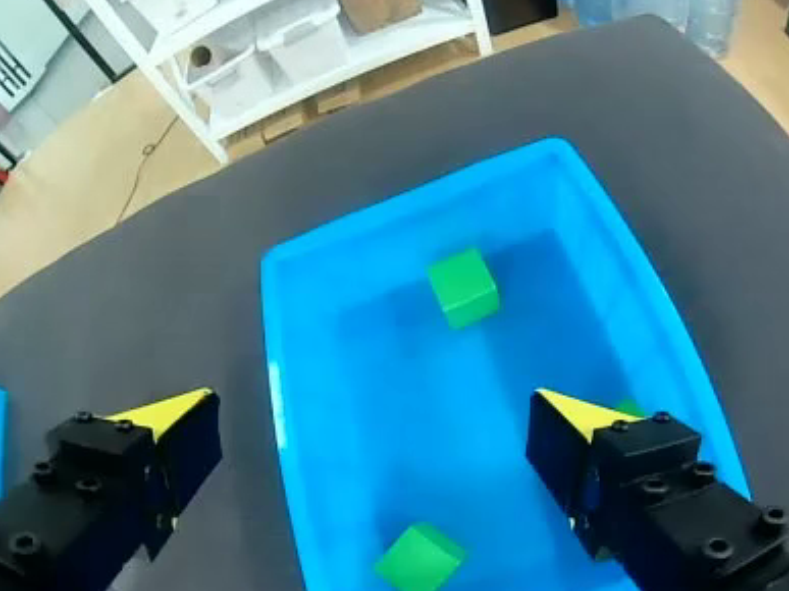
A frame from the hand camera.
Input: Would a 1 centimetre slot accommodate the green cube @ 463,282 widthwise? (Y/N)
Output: N.
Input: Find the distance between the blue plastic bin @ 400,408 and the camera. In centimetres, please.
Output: 22
